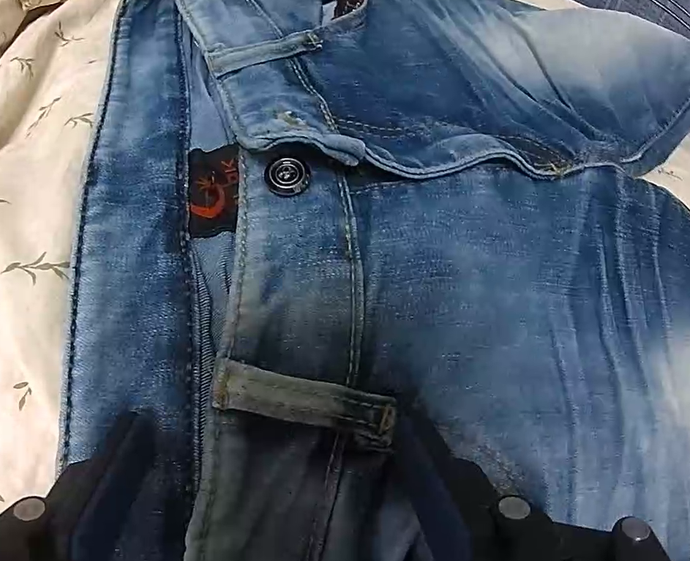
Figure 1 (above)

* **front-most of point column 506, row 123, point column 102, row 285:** Point column 102, row 285.
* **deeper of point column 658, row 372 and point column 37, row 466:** Point column 658, row 372.
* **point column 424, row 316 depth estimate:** 121 mm.
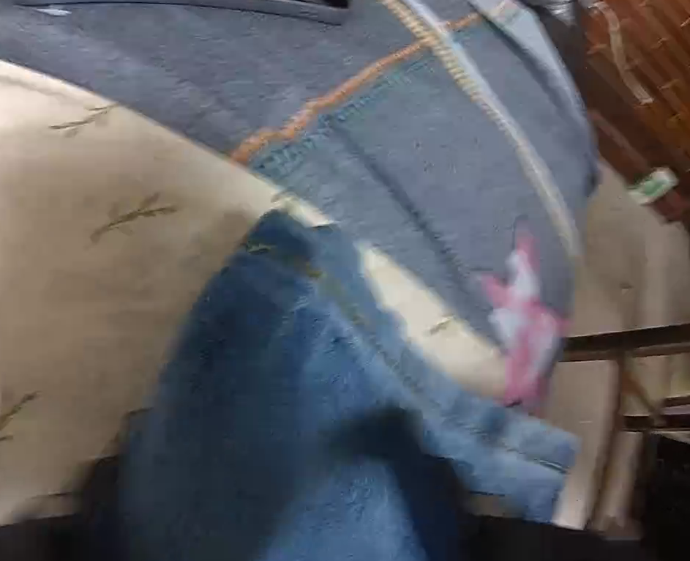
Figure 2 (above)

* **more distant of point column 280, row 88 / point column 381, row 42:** Point column 381, row 42.
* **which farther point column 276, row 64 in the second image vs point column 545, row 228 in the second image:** Point column 545, row 228 in the second image.
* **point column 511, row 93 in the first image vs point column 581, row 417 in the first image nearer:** Point column 581, row 417 in the first image.
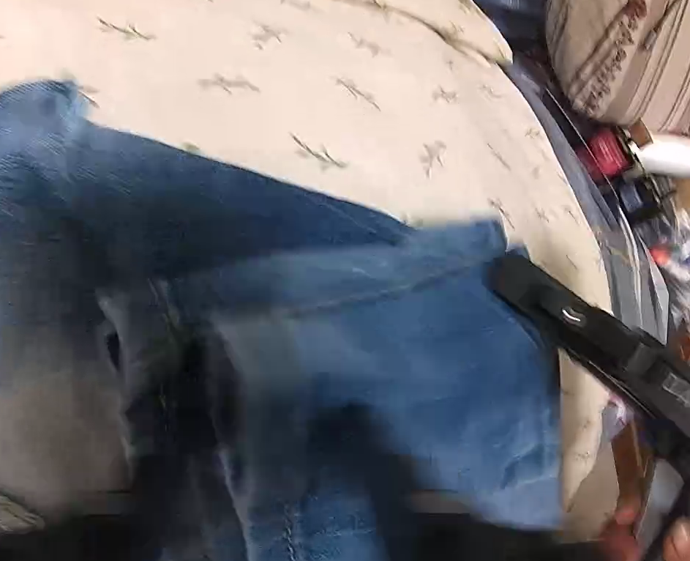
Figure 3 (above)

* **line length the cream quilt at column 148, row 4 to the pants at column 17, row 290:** 156 mm.
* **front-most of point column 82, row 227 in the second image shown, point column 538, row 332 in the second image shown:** Point column 82, row 227 in the second image shown.
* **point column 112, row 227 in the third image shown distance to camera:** 115 mm.
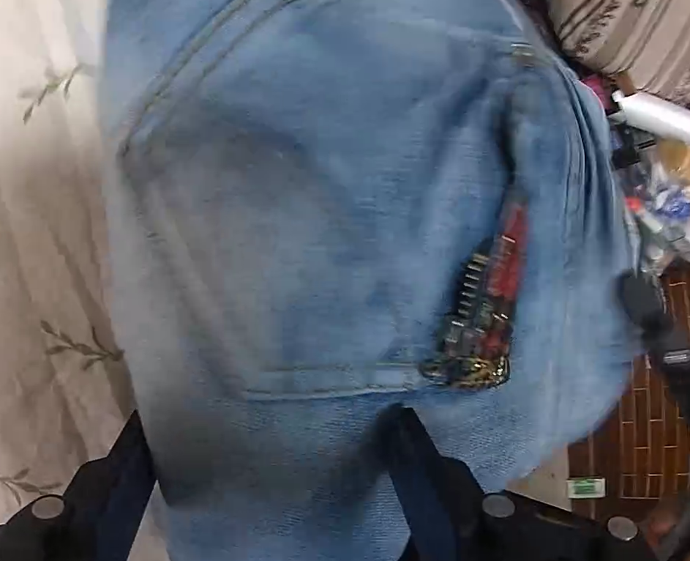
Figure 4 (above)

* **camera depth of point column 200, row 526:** 96 mm.
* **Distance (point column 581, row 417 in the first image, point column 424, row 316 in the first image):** 58 mm.
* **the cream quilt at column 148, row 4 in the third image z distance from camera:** 173 mm.
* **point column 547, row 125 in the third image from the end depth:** 297 mm.
